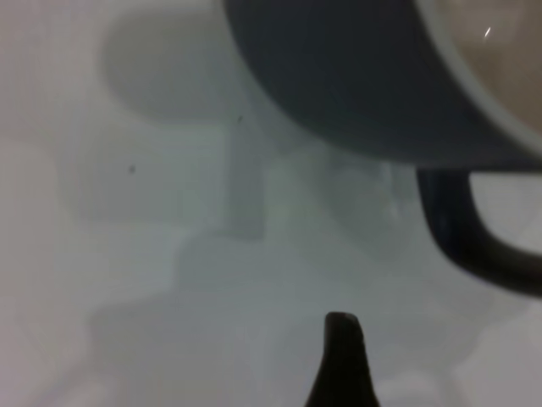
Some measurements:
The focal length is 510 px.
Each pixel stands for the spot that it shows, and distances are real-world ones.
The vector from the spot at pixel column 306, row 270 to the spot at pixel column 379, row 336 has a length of 38 millimetres.
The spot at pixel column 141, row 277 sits 151 millimetres from the camera.
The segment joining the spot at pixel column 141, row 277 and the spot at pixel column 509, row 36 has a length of 136 millimetres.
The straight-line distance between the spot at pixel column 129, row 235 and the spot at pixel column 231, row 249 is 30 millimetres.
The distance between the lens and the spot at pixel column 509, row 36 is 164 millimetres.
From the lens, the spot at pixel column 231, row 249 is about 156 millimetres away.
